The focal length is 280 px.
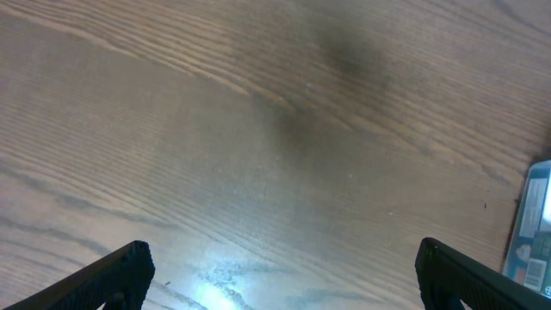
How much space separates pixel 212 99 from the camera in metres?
0.35

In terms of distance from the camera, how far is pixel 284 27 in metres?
0.37

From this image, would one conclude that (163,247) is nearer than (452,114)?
Yes

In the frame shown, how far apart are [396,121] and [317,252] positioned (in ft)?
0.62

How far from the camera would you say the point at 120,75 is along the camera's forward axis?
0.35 m

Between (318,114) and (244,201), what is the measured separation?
13.9cm

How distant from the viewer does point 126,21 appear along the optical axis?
0.37m

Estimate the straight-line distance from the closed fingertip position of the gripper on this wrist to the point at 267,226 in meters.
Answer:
0.24

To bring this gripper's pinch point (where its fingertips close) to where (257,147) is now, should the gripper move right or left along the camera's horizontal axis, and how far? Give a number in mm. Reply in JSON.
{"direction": "left", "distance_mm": 24}

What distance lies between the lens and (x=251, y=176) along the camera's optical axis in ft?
1.11

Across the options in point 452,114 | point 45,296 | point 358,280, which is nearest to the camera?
point 45,296

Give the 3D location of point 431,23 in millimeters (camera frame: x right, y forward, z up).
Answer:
(206, 370, 176)

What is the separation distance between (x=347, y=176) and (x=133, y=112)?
0.28 m

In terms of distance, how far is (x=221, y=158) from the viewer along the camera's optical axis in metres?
0.34

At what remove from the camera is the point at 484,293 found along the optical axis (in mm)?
65

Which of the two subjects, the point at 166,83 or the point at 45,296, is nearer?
the point at 45,296

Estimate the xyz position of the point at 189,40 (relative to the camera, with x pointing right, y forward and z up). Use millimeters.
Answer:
(-115, 363, 150)

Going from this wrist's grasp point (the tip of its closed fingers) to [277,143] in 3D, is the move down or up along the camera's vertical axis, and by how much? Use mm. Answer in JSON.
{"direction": "up", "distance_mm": 49}

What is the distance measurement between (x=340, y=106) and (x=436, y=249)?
0.28m

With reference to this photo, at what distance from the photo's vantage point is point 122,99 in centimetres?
35.1

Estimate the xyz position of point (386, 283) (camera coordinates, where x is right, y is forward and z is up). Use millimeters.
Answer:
(125, 321, -148)

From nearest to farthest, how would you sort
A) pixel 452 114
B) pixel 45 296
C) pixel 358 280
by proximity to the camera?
pixel 45 296
pixel 358 280
pixel 452 114

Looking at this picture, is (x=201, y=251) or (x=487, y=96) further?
(x=487, y=96)

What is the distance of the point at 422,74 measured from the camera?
0.36m

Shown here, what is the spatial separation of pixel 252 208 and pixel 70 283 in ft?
0.89

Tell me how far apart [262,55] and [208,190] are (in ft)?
0.60

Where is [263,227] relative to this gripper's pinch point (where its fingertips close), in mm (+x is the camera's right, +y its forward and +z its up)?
(-16, 234, -51)
